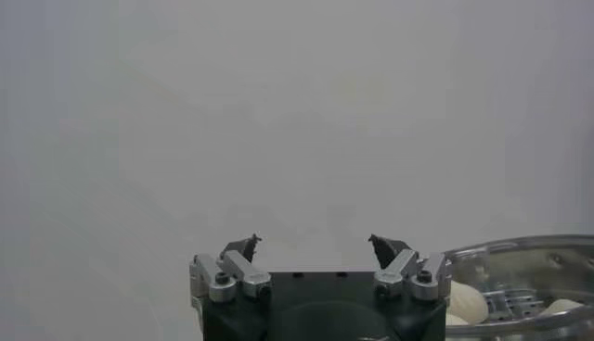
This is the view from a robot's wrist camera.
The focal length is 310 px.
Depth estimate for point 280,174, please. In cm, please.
It's about 66.2 cm away.
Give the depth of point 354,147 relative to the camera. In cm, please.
68.1 cm from the camera.
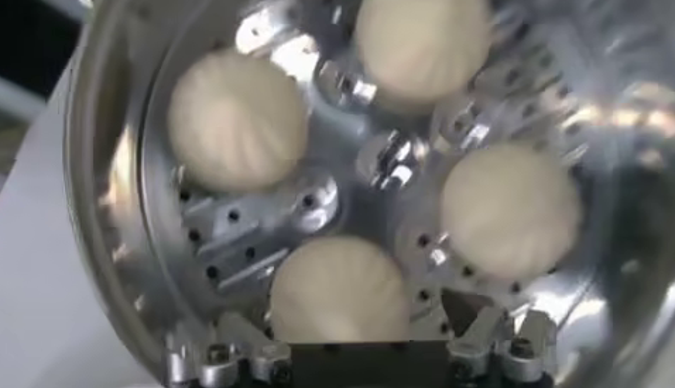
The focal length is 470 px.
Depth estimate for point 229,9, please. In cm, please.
It's about 27.4 cm away.
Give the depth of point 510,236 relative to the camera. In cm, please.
23.4 cm from the camera.
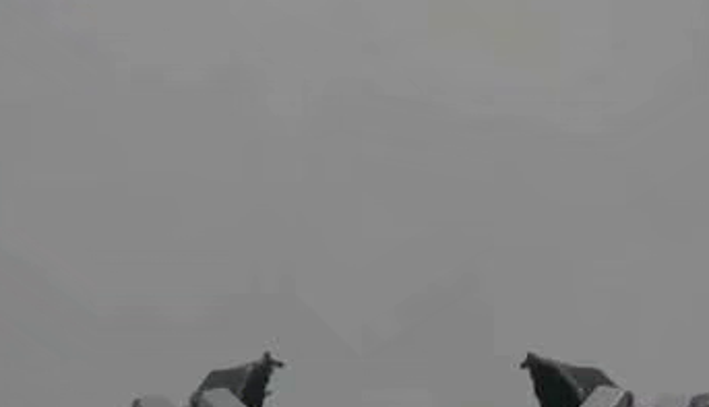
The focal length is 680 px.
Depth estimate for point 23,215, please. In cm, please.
It's about 63.7 cm away.
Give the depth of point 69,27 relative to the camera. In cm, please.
65.3 cm from the camera.
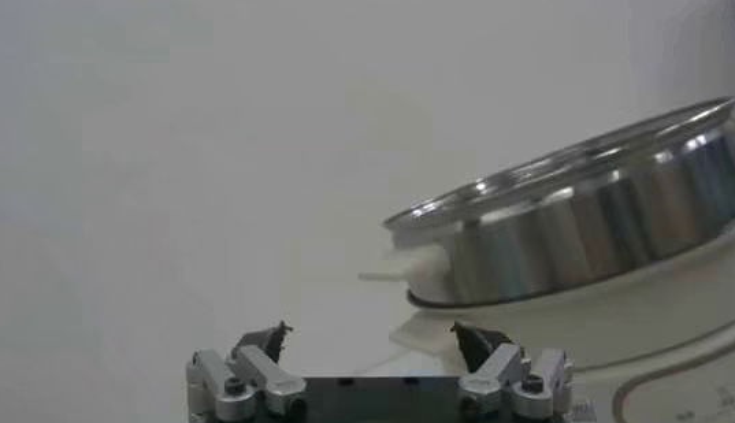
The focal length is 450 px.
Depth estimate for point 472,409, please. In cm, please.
It's about 14.9 cm away.
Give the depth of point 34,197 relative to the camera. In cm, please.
58.1 cm from the camera.
